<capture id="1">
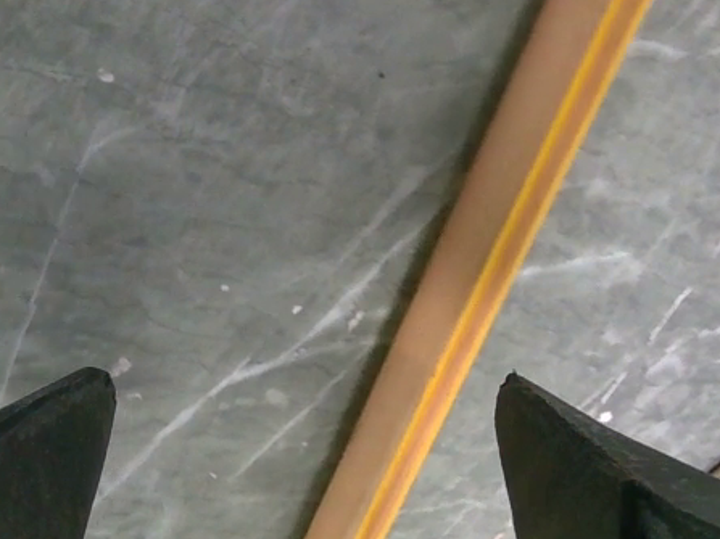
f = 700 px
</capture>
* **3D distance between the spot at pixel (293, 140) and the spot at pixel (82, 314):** 2.6 inches.
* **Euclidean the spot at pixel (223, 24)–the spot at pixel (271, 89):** 0.7 inches.
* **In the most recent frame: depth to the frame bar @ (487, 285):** 7.8 inches.
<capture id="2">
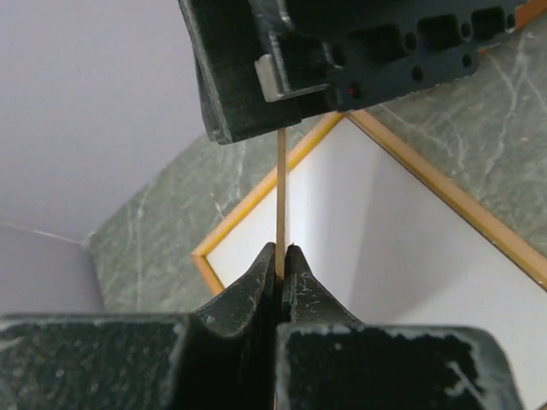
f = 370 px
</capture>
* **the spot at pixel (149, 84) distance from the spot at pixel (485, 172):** 18.9 inches.
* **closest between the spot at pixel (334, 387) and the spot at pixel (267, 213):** The spot at pixel (334, 387).
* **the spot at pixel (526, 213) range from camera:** 15.1 inches.
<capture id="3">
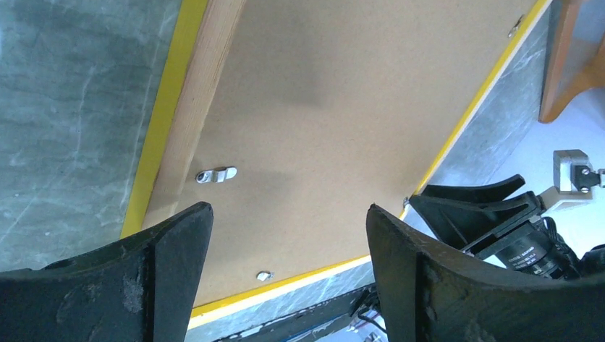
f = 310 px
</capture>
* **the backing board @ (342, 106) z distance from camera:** 8.7 inches.
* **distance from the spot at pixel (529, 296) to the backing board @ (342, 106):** 7.4 inches.
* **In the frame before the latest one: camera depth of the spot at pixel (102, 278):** 27.3 inches.
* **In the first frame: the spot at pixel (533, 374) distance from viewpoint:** 10.1 inches.
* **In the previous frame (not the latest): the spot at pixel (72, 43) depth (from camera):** 18.9 inches.
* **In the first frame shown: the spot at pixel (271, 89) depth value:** 6.4 inches.
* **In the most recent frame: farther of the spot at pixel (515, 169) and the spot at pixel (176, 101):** The spot at pixel (515, 169).
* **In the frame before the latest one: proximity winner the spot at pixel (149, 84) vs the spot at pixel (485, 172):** The spot at pixel (485, 172).
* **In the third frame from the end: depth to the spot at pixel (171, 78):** 5.9 inches.
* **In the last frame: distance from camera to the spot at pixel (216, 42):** 5.4 inches.
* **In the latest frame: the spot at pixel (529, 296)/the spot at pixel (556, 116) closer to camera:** The spot at pixel (529, 296).
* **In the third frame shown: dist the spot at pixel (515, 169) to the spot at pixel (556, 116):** 5.7 inches.
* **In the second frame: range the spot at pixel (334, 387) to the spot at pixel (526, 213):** 17.6 inches.
